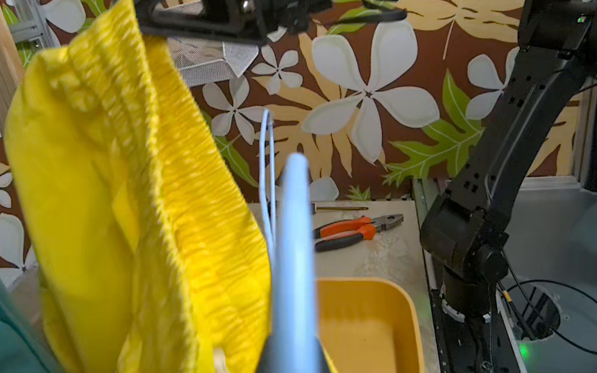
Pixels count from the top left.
* **camera-nearest of the surface at (x=543, y=193) and the surface at (x=87, y=124):** the surface at (x=87, y=124)
* **distance camera to the surface at (x=509, y=197):** 0.436 m
* **the surface at (x=266, y=74) z-depth:** 0.750 m
* **the surface at (x=443, y=135) camera range:** 0.752 m
* **the surface at (x=401, y=251) camera distance:** 0.658 m
* **line length the surface at (x=443, y=135) to the surface at (x=509, y=197):** 0.335 m
